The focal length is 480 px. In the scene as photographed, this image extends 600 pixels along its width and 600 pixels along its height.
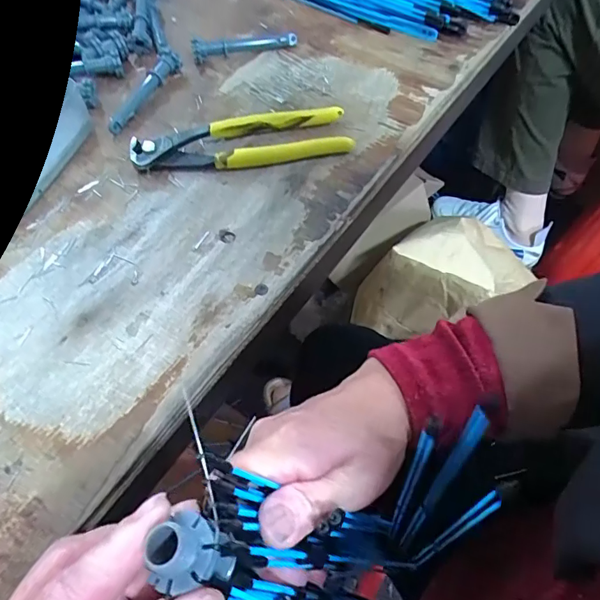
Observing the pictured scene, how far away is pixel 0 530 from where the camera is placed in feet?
0.776

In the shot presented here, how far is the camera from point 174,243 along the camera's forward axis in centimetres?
33.2

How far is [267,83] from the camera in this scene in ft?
1.419

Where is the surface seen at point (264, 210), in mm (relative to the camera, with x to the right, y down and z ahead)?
(-26, -65, 346)

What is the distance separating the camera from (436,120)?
39.6cm

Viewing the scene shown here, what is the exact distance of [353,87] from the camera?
16.91 inches

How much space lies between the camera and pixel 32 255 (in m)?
0.329

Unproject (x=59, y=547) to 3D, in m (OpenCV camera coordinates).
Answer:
(-0.079, 0.081, 0.157)

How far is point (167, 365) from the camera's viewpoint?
0.281 metres

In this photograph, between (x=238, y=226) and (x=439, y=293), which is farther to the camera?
(x=439, y=293)

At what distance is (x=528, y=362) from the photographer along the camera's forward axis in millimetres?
252

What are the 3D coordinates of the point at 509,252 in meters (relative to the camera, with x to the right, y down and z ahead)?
(0.414, -0.094, 0.944)

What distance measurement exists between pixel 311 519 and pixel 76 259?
9.31 inches

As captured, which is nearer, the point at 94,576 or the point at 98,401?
the point at 94,576

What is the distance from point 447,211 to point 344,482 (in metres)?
1.007

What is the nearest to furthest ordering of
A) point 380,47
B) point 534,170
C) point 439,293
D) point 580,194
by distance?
1. point 380,47
2. point 439,293
3. point 534,170
4. point 580,194

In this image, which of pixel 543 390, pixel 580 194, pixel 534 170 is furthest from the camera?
pixel 580 194

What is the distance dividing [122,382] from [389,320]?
1.561ft

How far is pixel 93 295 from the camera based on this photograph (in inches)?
12.25

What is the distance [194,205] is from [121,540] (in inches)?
9.80

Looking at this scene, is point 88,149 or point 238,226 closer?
point 238,226

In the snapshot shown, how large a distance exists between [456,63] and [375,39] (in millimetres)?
86

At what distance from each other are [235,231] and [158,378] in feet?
0.383
